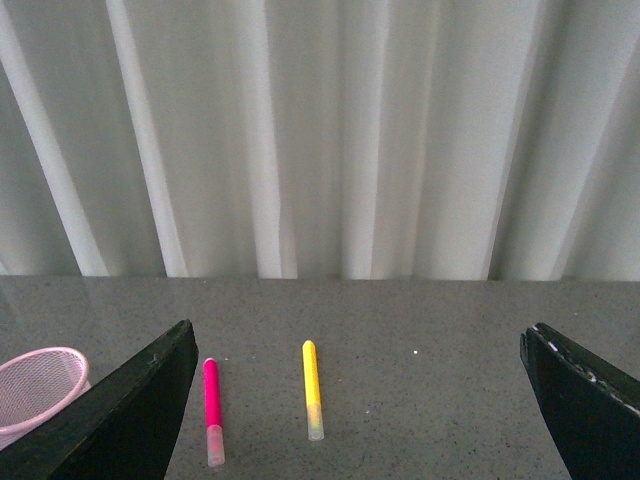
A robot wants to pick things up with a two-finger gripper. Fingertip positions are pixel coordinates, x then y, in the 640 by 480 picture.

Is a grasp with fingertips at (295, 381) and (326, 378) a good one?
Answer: Yes

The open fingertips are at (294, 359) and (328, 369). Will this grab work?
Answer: Yes

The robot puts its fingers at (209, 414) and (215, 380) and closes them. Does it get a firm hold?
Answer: No

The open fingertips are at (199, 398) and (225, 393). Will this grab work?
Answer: Yes

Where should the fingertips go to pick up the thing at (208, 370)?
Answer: [[196, 403], [229, 395]]

